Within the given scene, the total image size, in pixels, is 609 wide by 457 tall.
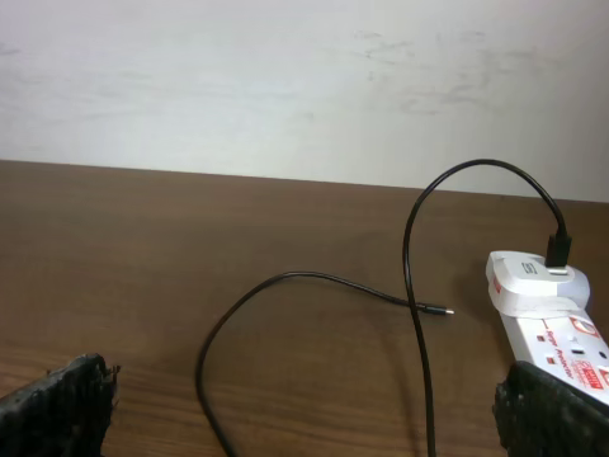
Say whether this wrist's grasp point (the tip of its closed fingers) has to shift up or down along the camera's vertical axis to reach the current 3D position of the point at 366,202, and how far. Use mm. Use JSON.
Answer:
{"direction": "up", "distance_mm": 71}

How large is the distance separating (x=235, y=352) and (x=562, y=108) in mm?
509

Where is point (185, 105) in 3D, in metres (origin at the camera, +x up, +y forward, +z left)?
(0.179, 0.603, 0.173)

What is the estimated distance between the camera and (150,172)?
2.150 feet

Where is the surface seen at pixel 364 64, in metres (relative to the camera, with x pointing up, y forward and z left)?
(0.216, 0.539, -0.080)

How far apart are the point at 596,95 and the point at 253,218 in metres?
0.466

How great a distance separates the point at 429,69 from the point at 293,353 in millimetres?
405

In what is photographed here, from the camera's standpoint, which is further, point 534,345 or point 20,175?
point 20,175

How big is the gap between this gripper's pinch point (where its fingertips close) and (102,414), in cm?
4.6

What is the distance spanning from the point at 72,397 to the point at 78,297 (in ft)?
1.154

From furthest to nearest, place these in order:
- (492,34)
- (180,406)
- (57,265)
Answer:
(492,34) → (57,265) → (180,406)

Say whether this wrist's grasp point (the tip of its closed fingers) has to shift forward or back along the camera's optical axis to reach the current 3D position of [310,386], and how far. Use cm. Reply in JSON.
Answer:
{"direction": "forward", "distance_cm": 20.7}

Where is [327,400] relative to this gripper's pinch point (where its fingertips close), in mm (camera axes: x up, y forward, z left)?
(-87, 196, -16)

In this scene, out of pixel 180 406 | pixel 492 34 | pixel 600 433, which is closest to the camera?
pixel 600 433

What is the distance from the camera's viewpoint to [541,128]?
0.545m

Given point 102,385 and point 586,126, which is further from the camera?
point 586,126

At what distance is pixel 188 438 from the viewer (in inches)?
10.46

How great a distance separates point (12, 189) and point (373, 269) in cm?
52.8

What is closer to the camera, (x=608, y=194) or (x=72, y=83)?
(x=608, y=194)

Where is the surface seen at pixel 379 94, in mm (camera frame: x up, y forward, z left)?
(181, 555, -102)

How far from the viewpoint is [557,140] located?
549 mm

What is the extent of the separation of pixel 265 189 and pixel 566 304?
40.3 cm

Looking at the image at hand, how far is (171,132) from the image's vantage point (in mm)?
626

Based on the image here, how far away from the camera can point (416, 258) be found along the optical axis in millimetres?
451

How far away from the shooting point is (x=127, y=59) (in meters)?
0.581

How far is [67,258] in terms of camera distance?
445mm

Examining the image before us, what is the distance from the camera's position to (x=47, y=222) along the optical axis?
512 mm
